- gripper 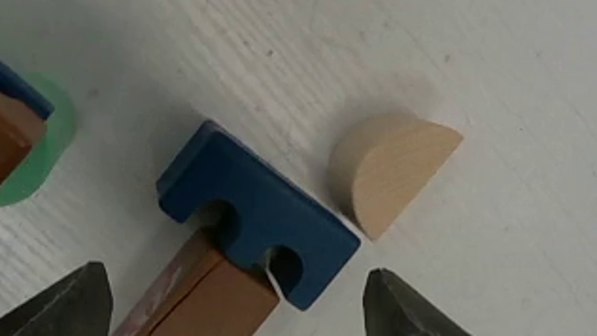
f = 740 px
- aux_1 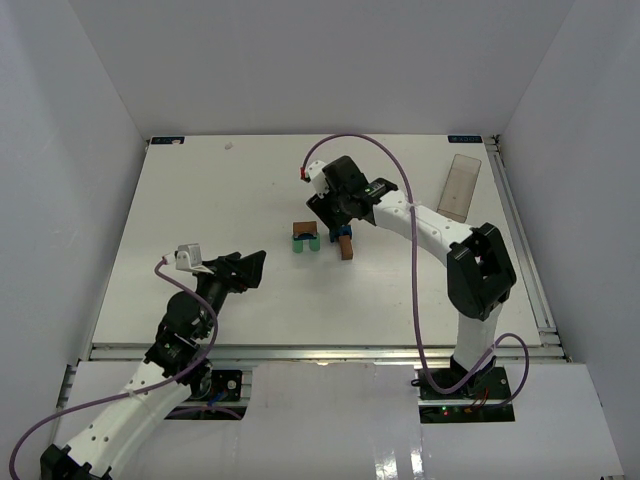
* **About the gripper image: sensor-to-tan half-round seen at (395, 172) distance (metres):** 0.23
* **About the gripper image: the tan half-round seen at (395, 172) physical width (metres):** 0.04
